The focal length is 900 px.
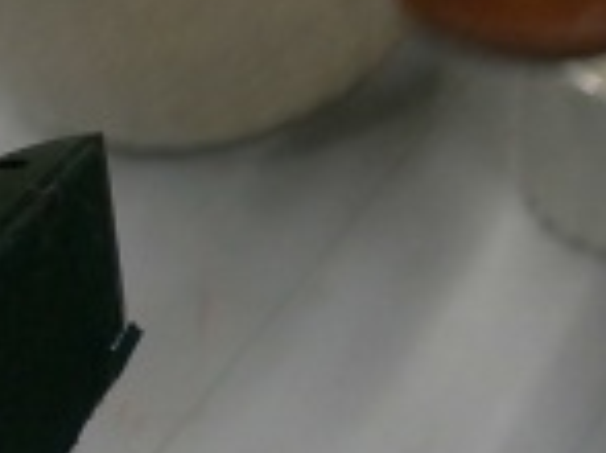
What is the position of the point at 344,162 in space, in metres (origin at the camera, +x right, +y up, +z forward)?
(0.014, 0.020, 0.283)

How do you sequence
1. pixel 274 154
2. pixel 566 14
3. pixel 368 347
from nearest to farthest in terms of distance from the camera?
pixel 566 14
pixel 368 347
pixel 274 154

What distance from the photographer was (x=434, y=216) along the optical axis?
0.875ft

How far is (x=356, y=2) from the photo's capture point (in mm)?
251

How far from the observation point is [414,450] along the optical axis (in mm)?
228

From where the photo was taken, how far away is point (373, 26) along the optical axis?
26.6 cm

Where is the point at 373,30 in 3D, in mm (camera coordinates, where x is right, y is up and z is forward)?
(22, 58, 267)

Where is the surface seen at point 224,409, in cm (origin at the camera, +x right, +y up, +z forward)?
(-2.0, -5.0, 24.3)

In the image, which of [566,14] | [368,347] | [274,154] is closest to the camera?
[566,14]

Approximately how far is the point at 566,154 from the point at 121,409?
13.7cm

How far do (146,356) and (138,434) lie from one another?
0.076 feet

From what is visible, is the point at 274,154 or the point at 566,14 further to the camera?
the point at 274,154

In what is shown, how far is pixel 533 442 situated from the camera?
0.733ft

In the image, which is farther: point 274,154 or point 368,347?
point 274,154

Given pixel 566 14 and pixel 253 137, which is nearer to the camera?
pixel 566 14

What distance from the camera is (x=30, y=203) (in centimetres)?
8.9

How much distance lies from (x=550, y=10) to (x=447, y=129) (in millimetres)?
136

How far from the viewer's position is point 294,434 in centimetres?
23.6

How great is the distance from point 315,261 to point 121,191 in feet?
0.225

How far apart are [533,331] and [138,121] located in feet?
0.428

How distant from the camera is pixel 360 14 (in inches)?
10.11

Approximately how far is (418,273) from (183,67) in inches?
3.42

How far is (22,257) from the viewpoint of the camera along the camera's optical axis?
0.086m
